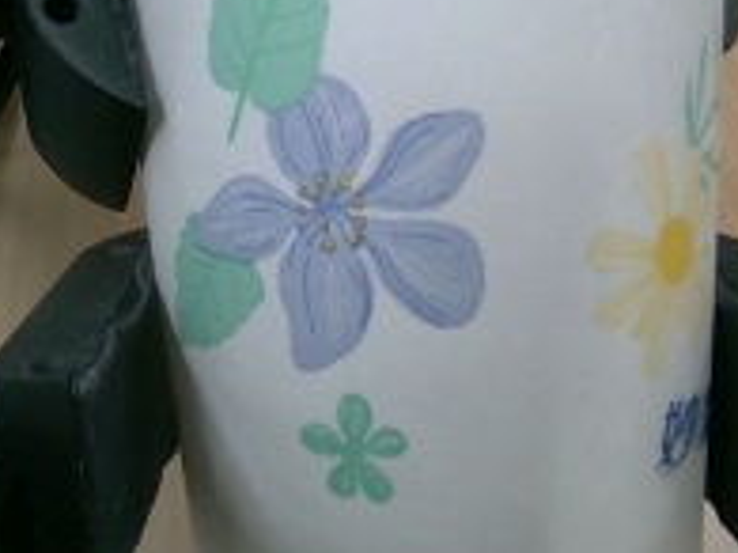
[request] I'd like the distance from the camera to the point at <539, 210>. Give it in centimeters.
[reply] roughly 6.2 cm
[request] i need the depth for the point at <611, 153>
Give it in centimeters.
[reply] roughly 6.3 cm
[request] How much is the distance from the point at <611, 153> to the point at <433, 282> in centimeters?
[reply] roughly 1.7 cm
